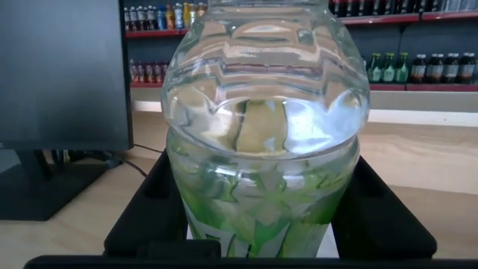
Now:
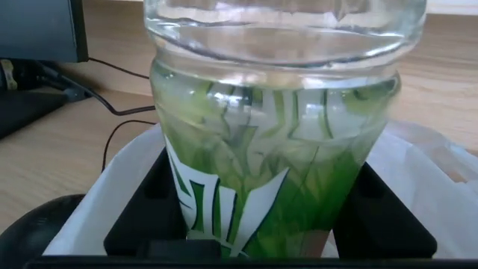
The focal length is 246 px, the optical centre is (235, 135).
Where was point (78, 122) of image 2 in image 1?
[118, 184]
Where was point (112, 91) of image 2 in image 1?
[140, 158]
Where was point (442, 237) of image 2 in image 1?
[328, 235]
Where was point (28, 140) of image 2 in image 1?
[88, 199]
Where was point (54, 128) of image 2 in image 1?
[103, 190]
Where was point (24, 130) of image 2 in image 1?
[83, 192]
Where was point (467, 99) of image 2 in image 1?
[371, 153]
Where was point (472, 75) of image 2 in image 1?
[369, 138]
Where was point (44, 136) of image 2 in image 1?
[98, 196]
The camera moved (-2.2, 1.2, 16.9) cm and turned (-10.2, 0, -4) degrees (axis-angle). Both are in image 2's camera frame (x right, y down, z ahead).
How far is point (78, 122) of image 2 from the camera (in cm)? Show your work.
Match in image 1: (118, 184)
Lens distortion: small
With the camera's turn undone = (118, 184) rotated by (10.2, 0, 4) degrees = (118, 132)
Disparity in x = 118 - 78 = 40 px
Pixels from centre = 118 - 235 = -117 px
Depth = (focal length × move right - pixels from centre × move ahead) / disparity = (246 × (-2.2) - (-117) × 16.9) / 40 = (-541.2 - (-1977.3)) / 40 = 1436.1 / 40 = 35.9 cm
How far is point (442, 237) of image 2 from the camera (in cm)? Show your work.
Match in image 1: (328, 235)
Lens distortion: small
With the camera's turn undone = (328, 235) rotated by (10.2, 0, 4) degrees = (318, 193)
Disparity in x = 318 - 442 = -124 px
Pixels from centre = 318 - 235 = 83 px
Depth = (focal length × move right - pixels from centre × move ahead) / disparity = (246 × (-2.2) - 83 × 16.9) / (-124) = (-541.2 - 1402.7) / (-124) = -1943.9 / (-124) = 15.7 cm
